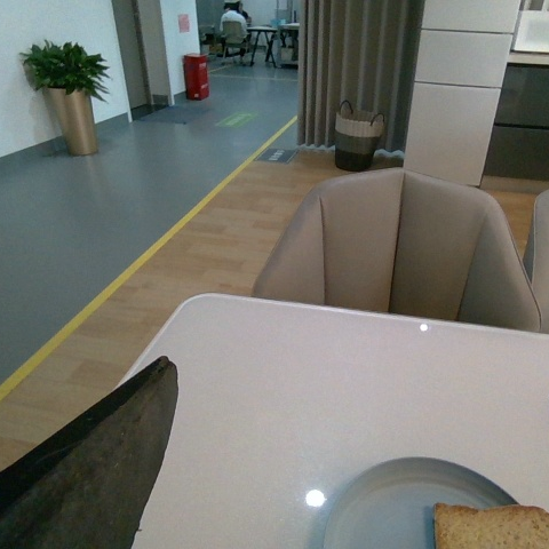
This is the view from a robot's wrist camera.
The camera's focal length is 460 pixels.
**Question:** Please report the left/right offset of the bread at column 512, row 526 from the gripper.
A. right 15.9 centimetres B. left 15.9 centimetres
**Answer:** A. right 15.9 centimetres

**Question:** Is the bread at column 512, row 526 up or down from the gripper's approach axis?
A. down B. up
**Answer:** A. down

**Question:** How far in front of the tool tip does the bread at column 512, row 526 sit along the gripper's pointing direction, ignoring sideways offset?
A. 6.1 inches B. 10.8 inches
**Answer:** A. 6.1 inches

